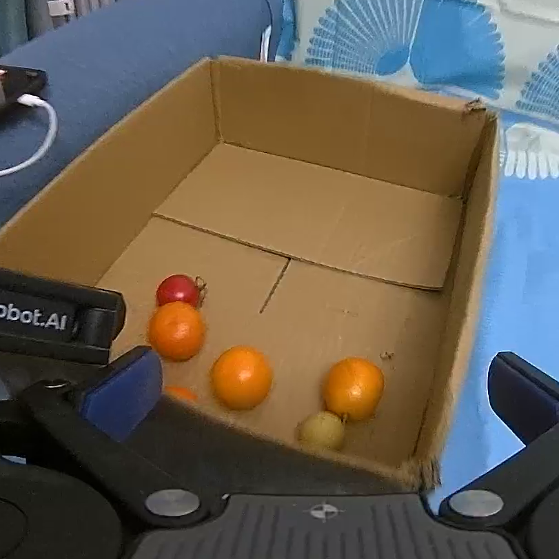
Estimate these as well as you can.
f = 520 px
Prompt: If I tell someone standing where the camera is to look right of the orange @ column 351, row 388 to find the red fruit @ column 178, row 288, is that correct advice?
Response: No

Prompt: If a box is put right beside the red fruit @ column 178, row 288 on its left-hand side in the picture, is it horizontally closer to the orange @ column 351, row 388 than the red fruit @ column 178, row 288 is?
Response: No

